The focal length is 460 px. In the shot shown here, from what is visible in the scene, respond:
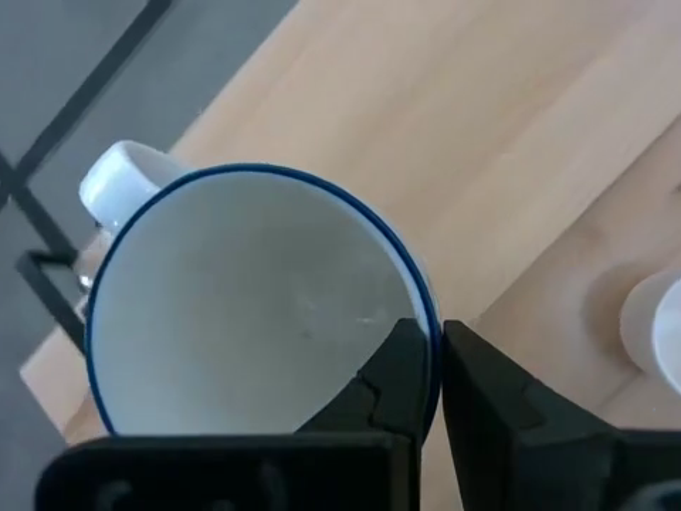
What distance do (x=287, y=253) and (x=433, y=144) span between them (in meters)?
0.132

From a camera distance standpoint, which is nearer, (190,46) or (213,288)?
(213,288)

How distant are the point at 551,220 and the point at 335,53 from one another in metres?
0.148

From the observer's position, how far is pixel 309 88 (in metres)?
0.260

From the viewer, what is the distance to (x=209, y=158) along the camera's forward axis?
27.6 cm

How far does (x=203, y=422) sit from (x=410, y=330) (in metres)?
0.071

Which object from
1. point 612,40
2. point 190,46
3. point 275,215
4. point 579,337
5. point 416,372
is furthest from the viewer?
point 190,46

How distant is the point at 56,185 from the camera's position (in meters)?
1.603

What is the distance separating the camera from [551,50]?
222mm

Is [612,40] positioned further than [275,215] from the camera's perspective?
Yes

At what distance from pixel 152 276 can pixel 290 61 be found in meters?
0.180

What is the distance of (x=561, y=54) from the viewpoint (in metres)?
0.220

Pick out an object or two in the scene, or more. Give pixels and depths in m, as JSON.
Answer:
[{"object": "held mug", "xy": [248, 312], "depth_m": 0.143}]

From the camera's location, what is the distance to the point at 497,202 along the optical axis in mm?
225

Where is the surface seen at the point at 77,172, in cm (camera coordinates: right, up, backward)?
(-85.0, 26.9, -157.9)

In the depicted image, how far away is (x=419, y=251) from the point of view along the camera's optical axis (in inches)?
9.25

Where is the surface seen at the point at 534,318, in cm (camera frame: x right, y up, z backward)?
(15.3, -5.0, -34.8)

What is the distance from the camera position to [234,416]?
0.136m
